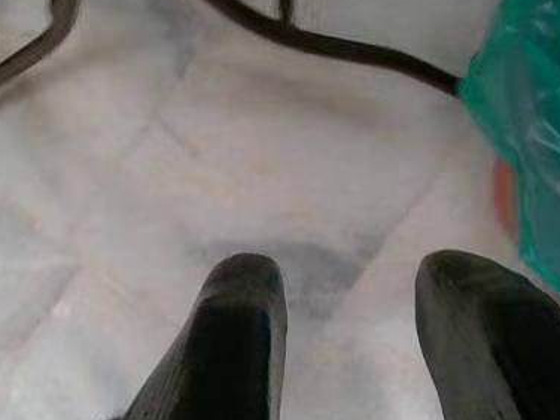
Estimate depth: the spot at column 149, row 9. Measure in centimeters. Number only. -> 79.8
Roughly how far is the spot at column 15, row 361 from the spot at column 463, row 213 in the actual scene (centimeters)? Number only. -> 54.3
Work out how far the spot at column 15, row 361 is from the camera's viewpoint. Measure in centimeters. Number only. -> 69.4
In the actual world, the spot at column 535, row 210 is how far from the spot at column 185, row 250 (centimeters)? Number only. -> 40.3
